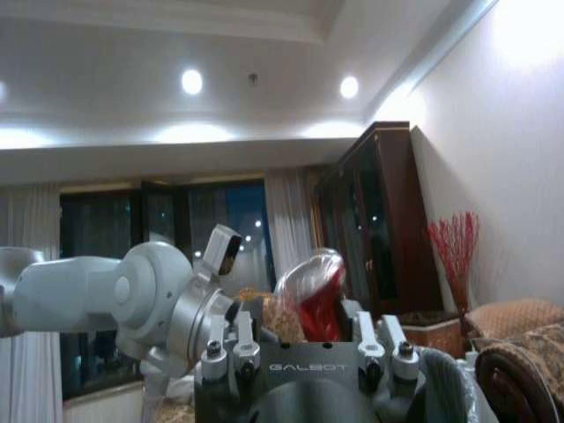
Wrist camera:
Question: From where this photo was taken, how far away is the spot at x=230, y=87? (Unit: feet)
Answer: 9.0 ft

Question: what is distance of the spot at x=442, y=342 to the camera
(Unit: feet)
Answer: 6.0 ft

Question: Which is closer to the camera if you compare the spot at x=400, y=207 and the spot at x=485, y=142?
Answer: The spot at x=485, y=142

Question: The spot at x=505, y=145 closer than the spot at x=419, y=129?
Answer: Yes

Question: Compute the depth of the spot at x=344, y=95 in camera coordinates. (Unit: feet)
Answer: 10.6 ft

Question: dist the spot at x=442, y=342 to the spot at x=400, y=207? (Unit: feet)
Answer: 3.7 ft

